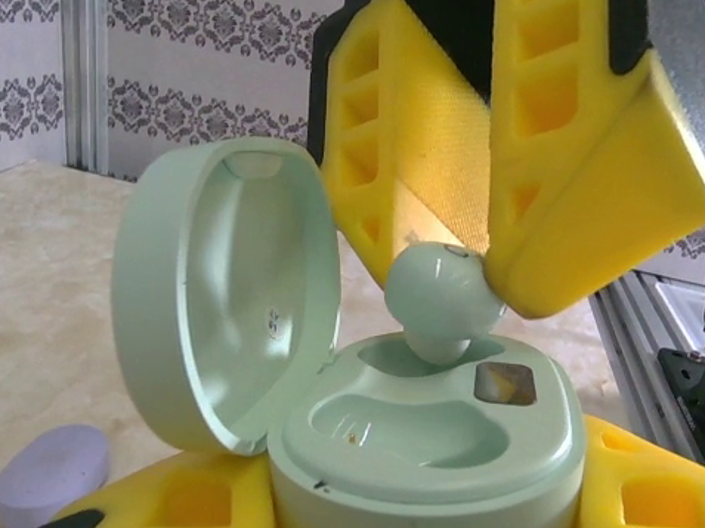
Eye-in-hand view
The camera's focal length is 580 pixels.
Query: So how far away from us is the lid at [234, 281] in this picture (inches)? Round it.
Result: Maybe 3 inches.
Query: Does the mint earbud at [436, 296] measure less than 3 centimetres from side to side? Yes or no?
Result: yes
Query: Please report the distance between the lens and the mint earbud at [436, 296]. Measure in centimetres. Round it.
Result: The mint earbud at [436, 296] sits about 9 centimetres away.
